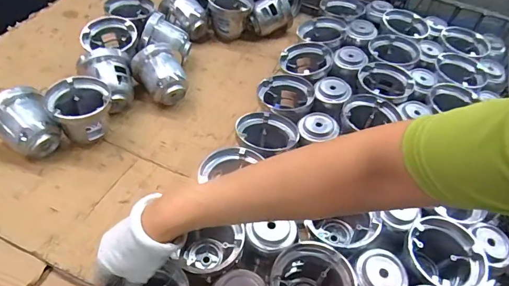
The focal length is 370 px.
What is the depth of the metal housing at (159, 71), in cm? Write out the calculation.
Edges: (141, 49), (181, 99)
True span: about 11.4 cm
Span in pixels = sqrt((181 - 141)^2 + (99 - 49)^2) = 64 px
Depth = focal length * true span / span in pixels = 370 * 11.4 / 64 = 65.9 cm
